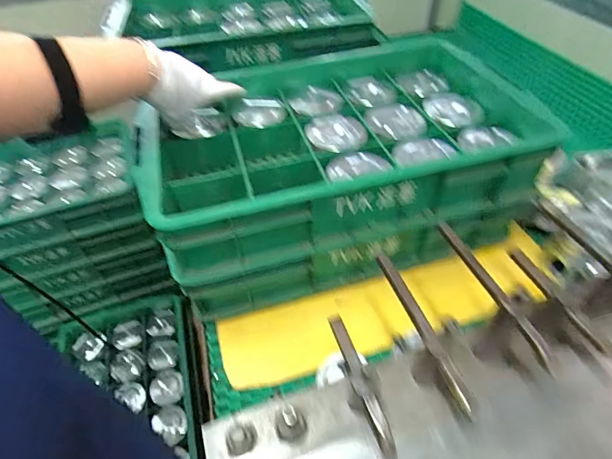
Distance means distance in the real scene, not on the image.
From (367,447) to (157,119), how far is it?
45.8 centimetres

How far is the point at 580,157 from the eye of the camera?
64.6 centimetres

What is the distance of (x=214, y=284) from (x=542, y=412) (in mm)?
346

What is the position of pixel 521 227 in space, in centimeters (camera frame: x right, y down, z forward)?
(34.3, -0.3, 60.7)

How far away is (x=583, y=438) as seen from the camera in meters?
0.28

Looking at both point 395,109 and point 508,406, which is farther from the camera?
point 395,109

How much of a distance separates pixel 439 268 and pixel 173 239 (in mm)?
370

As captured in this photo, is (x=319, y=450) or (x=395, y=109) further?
(x=395, y=109)

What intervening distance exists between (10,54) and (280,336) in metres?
0.43

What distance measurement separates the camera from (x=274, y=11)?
35.40 inches

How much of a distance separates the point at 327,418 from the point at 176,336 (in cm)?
85.9

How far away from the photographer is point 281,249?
1.508 ft

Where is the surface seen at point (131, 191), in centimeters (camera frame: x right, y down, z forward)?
(-41.4, -9.0, 90.3)

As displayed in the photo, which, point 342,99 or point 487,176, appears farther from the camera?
point 342,99

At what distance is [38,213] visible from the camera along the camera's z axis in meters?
0.85

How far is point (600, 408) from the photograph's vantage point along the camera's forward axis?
0.30 meters

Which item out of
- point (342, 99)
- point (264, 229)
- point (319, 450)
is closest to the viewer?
point (319, 450)

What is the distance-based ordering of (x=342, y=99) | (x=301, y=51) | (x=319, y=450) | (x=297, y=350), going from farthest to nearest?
1. (x=301, y=51)
2. (x=342, y=99)
3. (x=297, y=350)
4. (x=319, y=450)

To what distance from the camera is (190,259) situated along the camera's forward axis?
439 millimetres

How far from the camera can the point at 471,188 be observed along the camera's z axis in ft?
1.57

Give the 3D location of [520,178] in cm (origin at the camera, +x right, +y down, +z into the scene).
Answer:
(27.3, -6.5, 48.6)

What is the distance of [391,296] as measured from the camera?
55.5 centimetres

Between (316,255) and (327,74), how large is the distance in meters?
0.34
